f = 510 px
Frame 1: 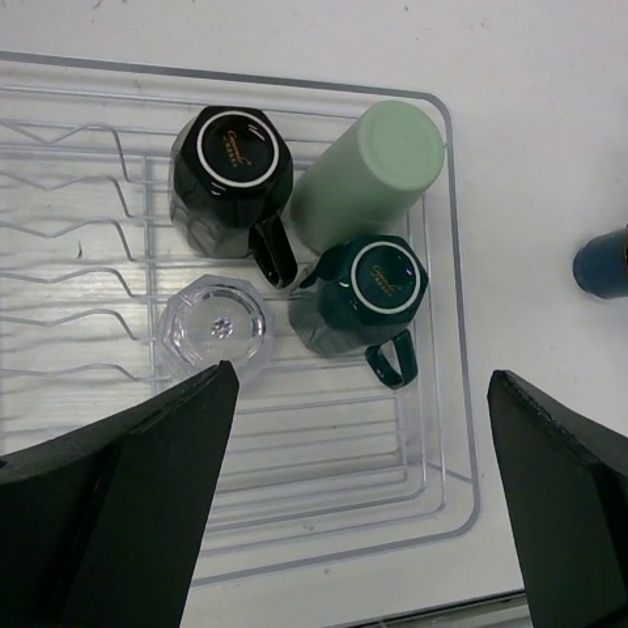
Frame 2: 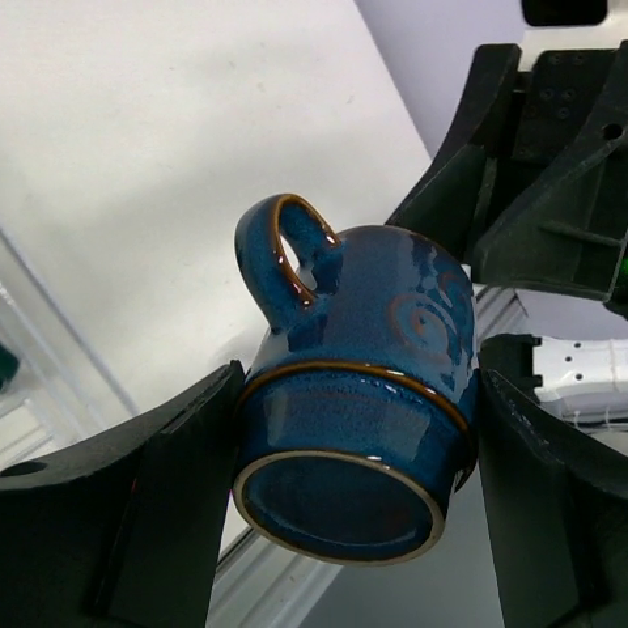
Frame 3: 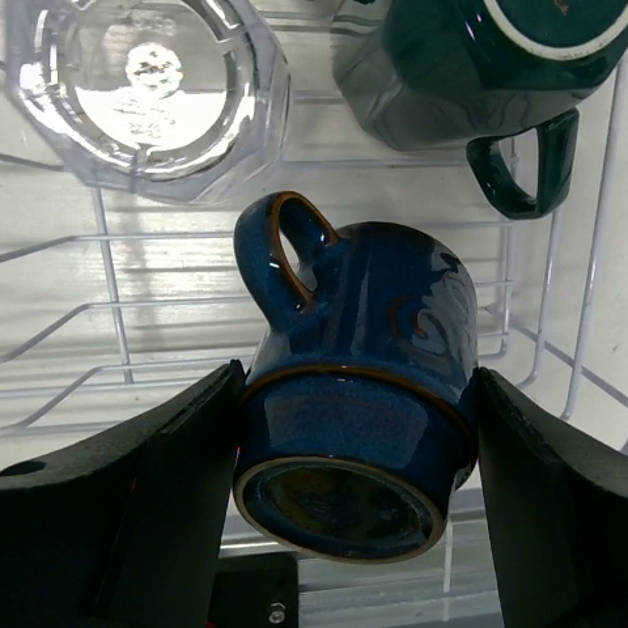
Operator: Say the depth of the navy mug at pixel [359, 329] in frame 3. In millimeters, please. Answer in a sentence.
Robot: The picture puts the navy mug at pixel [359, 329] in frame 3 at a depth of 118 mm.
